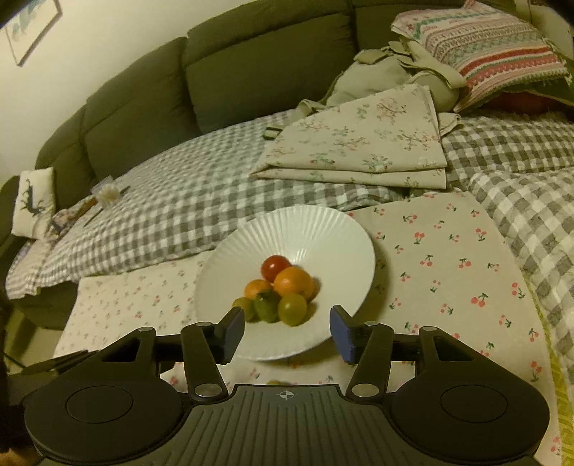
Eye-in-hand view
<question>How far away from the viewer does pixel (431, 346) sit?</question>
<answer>It's about 7.3 centimeters away.</answer>
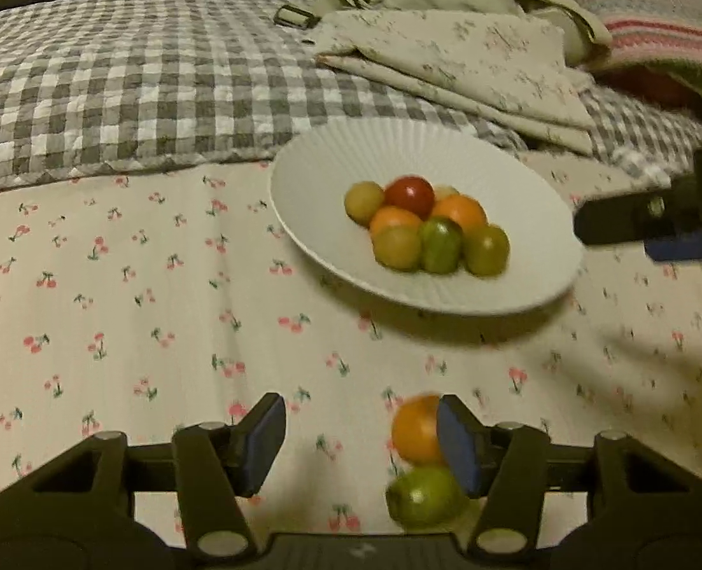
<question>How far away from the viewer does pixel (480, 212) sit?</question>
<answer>It's about 29.9 centimeters away.</answer>
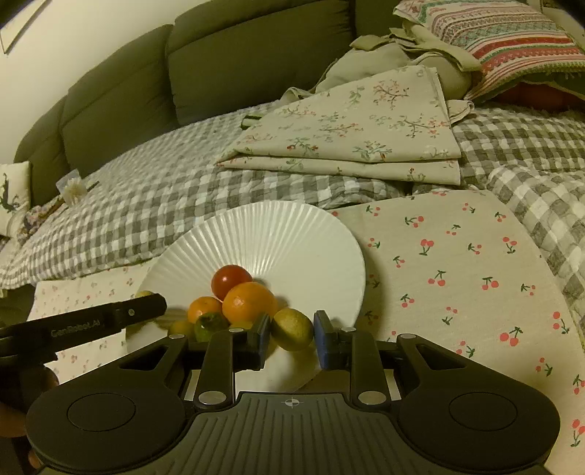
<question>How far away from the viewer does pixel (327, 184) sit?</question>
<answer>It's about 28.6 centimeters away.</answer>
